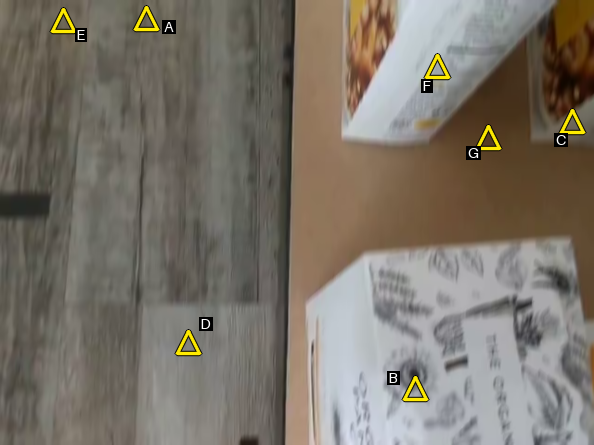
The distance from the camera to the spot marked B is 15.4 cm.
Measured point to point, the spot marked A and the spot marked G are 27.9 cm apart.
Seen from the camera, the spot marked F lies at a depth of 26.3 cm.
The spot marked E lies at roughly 43.8 cm from the camera.
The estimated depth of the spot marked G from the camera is 37.4 cm.
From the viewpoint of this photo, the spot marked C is 34.5 cm away.
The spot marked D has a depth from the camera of 39.8 cm.
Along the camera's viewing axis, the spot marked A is 44.6 cm out.
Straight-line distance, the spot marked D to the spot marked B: 27.1 cm.
